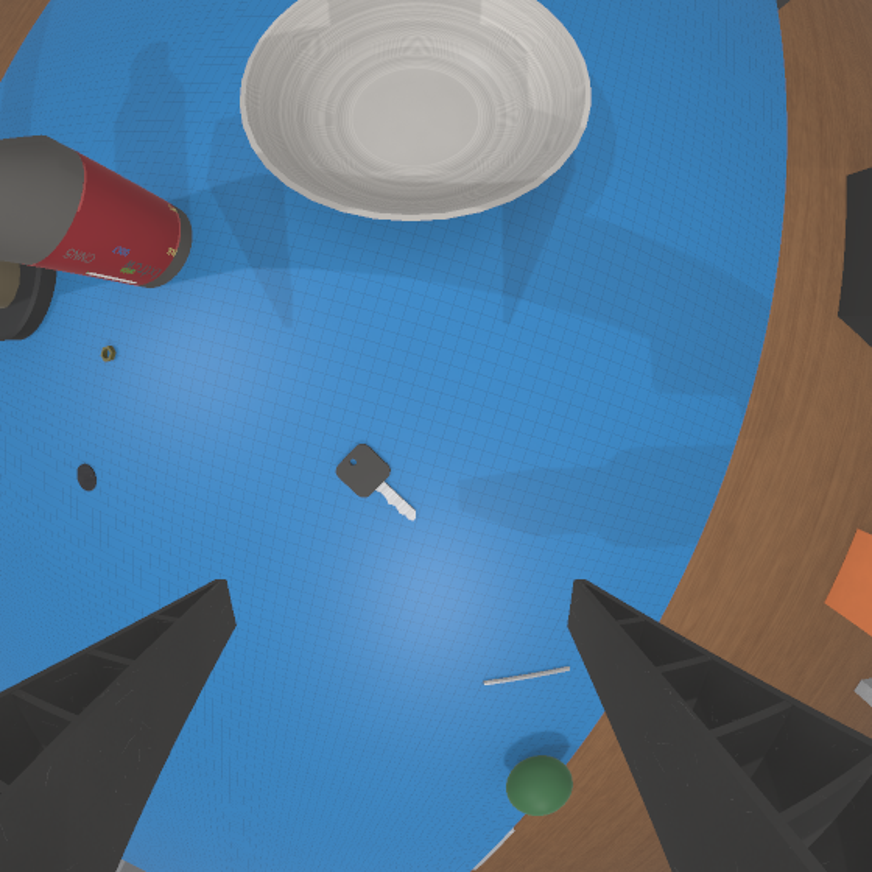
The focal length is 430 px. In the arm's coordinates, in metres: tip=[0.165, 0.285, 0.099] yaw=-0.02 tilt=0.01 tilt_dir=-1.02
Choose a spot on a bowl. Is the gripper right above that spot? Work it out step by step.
Bowl: pixel (414, 103)
Going straight down, the gripper lands at: (407, 483)
Offset right in the image ≈ 0.002 m
Offset up in the image ≈ 0.230 m
Image right, in the arm's axes = (cos(yaw), sin(yaw)) = (cos(-0.02), sin(-0.02)) = (1.000, -0.020)
Image up, in the arm's axes = (-sin(yaw), cos(yaw)) = (0.020, 1.000)
Move = offset right · image right + offset up · image up = 0.002 · (1.000, -0.020) + 0.230 · (0.020, 1.000) = (0.007, 0.230) m
New position = tip + move = (0.165, 0.285) + (0.007, 0.230) = (0.172, 0.515) m
Distance to move = √(0.007² + 0.230²) = 0.230 m
Lined up (within 0.02 m)? 0.230 ≥ 0.02, so no
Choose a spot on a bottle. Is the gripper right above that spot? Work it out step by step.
Bottle: pixel (84, 217)
Going straight down, the gripper lands at: (407, 483)
Offset right in the image ≈ -0.137 m
Offset up in the image ≈ 0.140 m
Image right, in the arm's axes = (cos(yaw), sin(yaw)) = (cos(-0.02), sin(-0.02)) = (1.000, -0.020)
Image up, in the arm's axes = (-sin(yaw), cos(yaw)) = (0.020, 1.000)
Move = offset right · image right + offset up · image up = -0.137 · (1.000, -0.020) + 0.140 · (0.020, 1.000) = (-0.134, 0.143) m
New position = tip + move = (0.165, 0.285) + (-0.134, 0.143) = (0.031, 0.428) m
Distance to move = √((-0.134)² + 0.143²) = 0.196 m
Lined up (within 0.02 m)? 0.196 ≥ 0.02, so no
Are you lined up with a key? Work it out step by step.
Key: pixel (371, 477)
Going straight down, the gripper lands at: (407, 483)
Offset right in the image ≈ -0.021 m
Offset up in the image ≈ 0.004 m
Image right, in the arm's axes = (cos(yaw), sin(yaw)) = (cos(-0.02), sin(-0.02)) = (1.000, -0.020)
Image up, in the arm's axes = (-sin(yaw), cos(yaw)) = (0.020, 1.000)
Move = offset right · image right + offset up · image up = -0.021 · (1.000, -0.020) + 0.004 · (0.020, 1.000) = (-0.021, 0.004) m
New position = tip + move = (0.165, 0.285) + (-0.021, 0.004) = (0.144, 0.289) m
Distance to move = √((-0.021)² + 0.004²) = 0.021 m
Lined up (within 0.02 m)? 0.021 ≥ 0.02, so no
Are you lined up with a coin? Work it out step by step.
Coin: pixel (86, 477)
Going straight down, the gripper lands at: (407, 483)
Offset right in the image ≈ -0.235 m
Offset up in the image ≈ -0.001 m
Image right, in the arm's axes = (cos(yaw), sin(yaw)) = (cos(-0.02), sin(-0.02)) = (1.000, -0.020)
Image up, in the arm's axes = (-sin(yaw), cos(yaw)) = (0.020, 1.000)
Move = offset right · image right + offset up · image up = -0.235 · (1.000, -0.020) + (-0.001) · (0.020, 1.000) = (-0.235, 0.004) m
New position = tip + move = (0.165, 0.285) + (-0.235, 0.004) = (-0.070, 0.289) m
Distance to move = √((-0.235)² + 0.004²) = 0.235 m
Lined up (within 0.02 m)? 0.235 ≥ 0.02, so no
